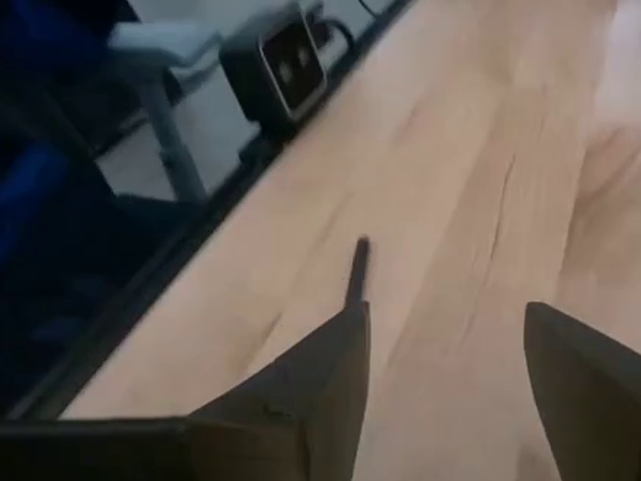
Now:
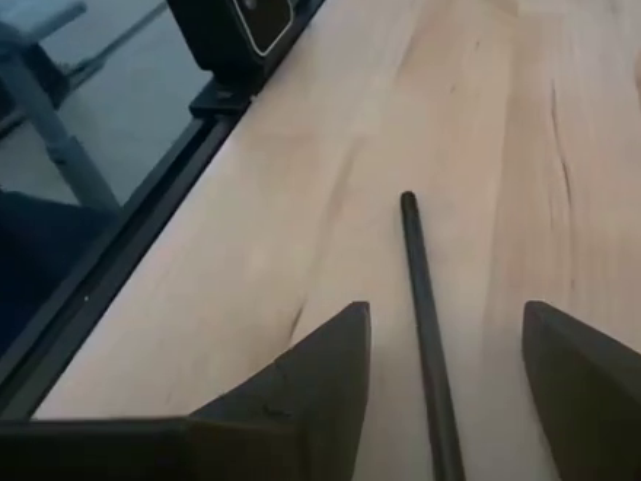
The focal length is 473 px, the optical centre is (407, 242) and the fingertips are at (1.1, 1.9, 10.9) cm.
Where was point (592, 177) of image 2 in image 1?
[518, 235]
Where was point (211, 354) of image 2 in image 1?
[210, 353]
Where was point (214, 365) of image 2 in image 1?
[210, 362]
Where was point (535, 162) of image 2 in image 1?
[477, 221]
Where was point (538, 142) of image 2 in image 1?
[486, 202]
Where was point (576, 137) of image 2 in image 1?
[517, 201]
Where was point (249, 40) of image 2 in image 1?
[283, 106]
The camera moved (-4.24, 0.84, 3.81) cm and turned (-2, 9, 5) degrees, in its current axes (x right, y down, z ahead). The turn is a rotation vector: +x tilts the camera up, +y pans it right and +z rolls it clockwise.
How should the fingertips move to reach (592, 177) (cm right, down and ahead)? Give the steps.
Same point in image 1: (518, 235)
Lens distortion: small
Corrected for the turn = (518, 235) rotated by (2, -9, -5) degrees = (440, 213)
Shift in x = 440 - 592 = -152 px
Pixels from centre = 440 - 407 = 33 px
Depth = (focal length × move right - pixels from centre × move ahead) / shift = (473 × (-4.24) - 33 × 3.81) / (-152) = (-2005.52 - 125.73) / (-152) = -2131.25 / (-152) = 14.0 cm
Right of the camera = (x - centre x) × depth / focal length = (592 - 407) × 14.0 / 473 = 5.5 cm
Down from the camera = (y - centre y) × depth / focal length = (177 - 242) × 14.0 / 473 = -1.9 cm
Offset = (right, down, depth) - fingertips = (5.5, -1.9, 14.0) - (1.1, 1.9, 10.9) = (4.4, -3.8, 3.1) cm
Would closing now pinch that exact spot? no
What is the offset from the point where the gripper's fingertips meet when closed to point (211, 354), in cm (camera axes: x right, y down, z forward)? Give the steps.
Same point in image 1: (210, 353)
Lens distortion: small
Corrected for the turn = (210, 353) rotated by (2, -9, -5) degrees = (129, 365)
Shift in x = 129 - 211 = -82 px
Pixels from centre = 129 - 407 = -278 px
Depth = (focal length × move right - pixels from centre × move ahead) / shift = (473 × (-4.24) - (-278) × 3.81) / (-82) = (-2005.52 - (-1059.18)) / (-82) = -946.34 / (-82) = 11.5 cm
Right of the camera = (x - centre x) × depth / focal length = (211 - 407) × 11.5 / 473 = -4.8 cm
Down from the camera = (y - centre y) × depth / focal length = (354 - 242) × 11.5 / 473 = 2.7 cm
Offset = (right, down, depth) - fingertips = (-4.8, 2.7, 11.5) - (1.1, 1.9, 10.9) = (-5.9, 0.8, 0.6) cm
Would closing now pinch that exact spot? no
